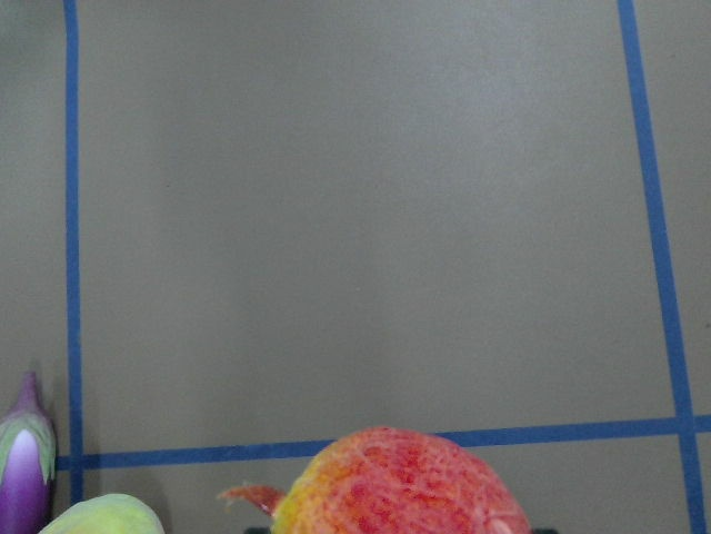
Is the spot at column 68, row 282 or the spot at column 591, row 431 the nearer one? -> the spot at column 591, row 431
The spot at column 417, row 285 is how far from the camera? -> 340 millimetres
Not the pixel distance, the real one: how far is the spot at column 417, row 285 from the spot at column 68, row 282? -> 250 millimetres
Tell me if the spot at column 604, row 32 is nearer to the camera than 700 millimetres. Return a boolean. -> true
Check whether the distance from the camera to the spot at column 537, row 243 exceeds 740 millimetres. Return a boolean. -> false
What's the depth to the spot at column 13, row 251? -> 377 millimetres
